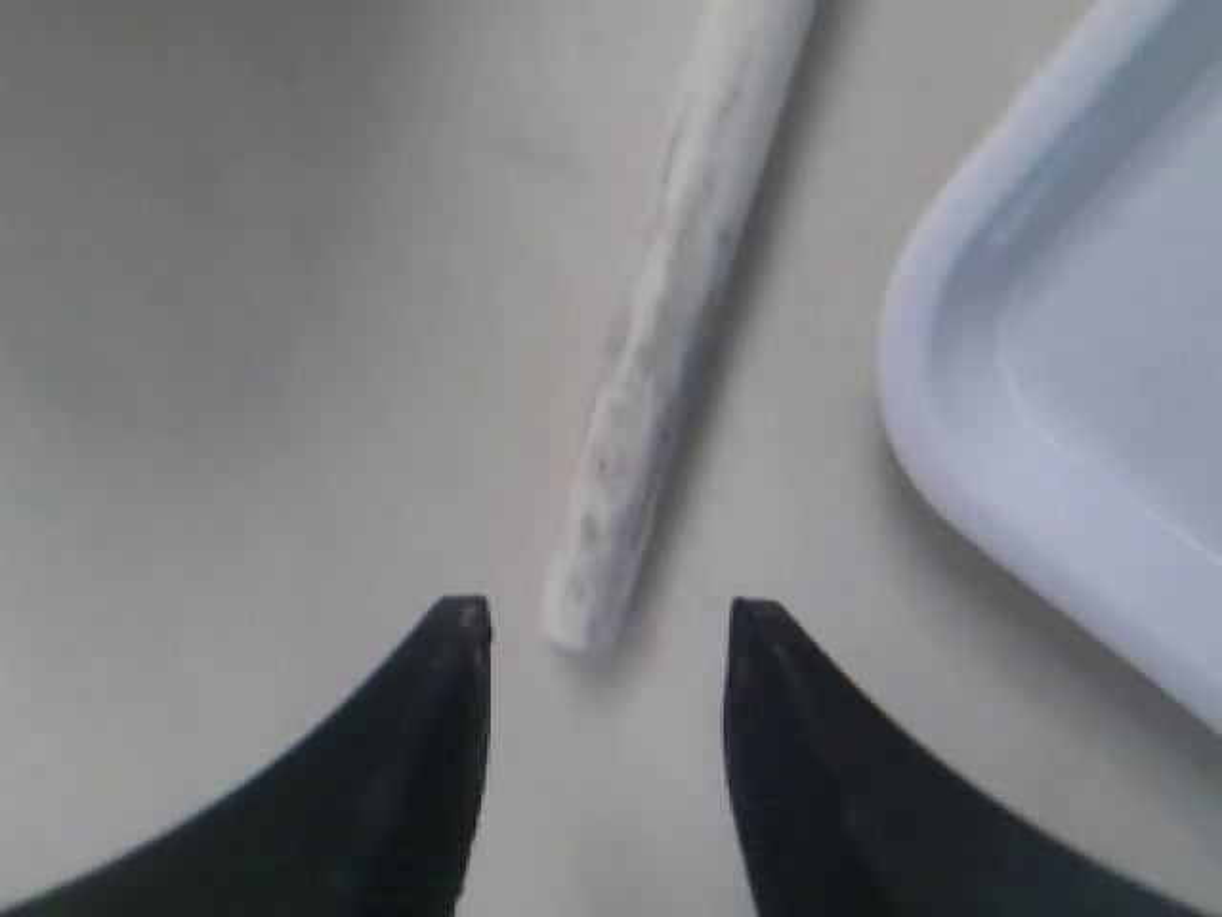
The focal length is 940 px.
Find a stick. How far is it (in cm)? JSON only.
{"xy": [749, 46], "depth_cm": 13.7}
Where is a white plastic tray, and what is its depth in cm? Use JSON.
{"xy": [1051, 362], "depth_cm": 13.7}
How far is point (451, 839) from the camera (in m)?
0.099
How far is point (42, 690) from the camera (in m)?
0.233
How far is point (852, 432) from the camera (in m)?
0.152
